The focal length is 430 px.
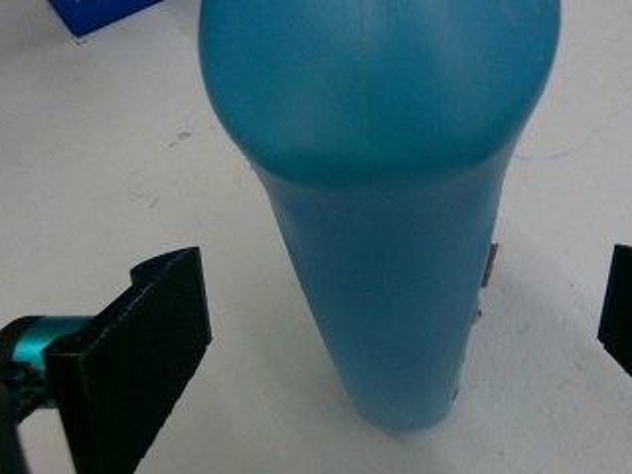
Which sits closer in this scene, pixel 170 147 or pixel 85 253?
pixel 85 253

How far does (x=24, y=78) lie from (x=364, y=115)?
436 millimetres

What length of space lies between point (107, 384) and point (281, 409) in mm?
133

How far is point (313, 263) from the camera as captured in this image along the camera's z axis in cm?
7.4

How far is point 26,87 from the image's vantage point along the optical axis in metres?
0.37

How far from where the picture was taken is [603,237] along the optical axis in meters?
0.20

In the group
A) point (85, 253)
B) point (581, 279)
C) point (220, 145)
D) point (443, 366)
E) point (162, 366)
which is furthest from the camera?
point (220, 145)

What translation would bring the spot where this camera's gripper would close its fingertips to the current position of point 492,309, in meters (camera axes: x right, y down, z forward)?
(0.063, 0.027, 0.083)

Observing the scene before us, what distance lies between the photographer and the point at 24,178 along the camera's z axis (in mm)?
307

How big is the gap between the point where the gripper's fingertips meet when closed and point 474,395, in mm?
100

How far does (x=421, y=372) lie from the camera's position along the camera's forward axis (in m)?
0.11

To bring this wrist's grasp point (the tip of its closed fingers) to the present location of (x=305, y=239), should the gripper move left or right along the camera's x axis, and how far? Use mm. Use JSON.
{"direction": "left", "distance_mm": 21}

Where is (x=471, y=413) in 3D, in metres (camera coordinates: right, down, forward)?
(0.064, 0.073, 0.171)

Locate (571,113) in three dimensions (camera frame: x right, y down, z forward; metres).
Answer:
(0.160, -0.077, 0.254)

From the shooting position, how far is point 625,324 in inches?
3.29

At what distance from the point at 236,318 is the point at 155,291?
139 millimetres

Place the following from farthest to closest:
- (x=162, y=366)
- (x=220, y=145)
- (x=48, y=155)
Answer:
(x=48, y=155)
(x=220, y=145)
(x=162, y=366)

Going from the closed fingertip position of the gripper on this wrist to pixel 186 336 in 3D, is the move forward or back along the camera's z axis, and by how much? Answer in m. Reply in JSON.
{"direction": "back", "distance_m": 0.020}

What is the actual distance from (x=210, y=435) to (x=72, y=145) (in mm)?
237

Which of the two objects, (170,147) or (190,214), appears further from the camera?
(170,147)

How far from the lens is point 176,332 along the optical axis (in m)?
0.09

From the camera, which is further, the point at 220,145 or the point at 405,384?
the point at 220,145

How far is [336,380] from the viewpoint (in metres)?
0.19

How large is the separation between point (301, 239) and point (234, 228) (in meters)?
0.19

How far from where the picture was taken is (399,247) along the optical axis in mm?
63

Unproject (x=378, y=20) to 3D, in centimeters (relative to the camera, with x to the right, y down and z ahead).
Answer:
(0.7, -2.4, 4.6)
